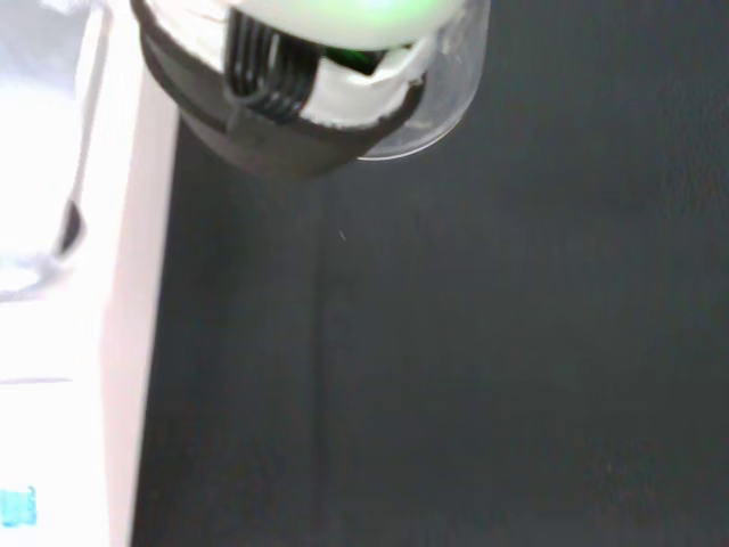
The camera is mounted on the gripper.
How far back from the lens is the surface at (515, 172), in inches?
The depth is 12.4 inches.
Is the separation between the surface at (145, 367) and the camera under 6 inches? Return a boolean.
False
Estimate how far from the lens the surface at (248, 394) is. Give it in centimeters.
27.9 centimeters.
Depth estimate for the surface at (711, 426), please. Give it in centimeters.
27.4 centimeters, roughly.
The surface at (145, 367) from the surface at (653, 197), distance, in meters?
I'd say 0.228 meters.
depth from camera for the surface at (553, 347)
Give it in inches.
The depth is 11.2 inches.
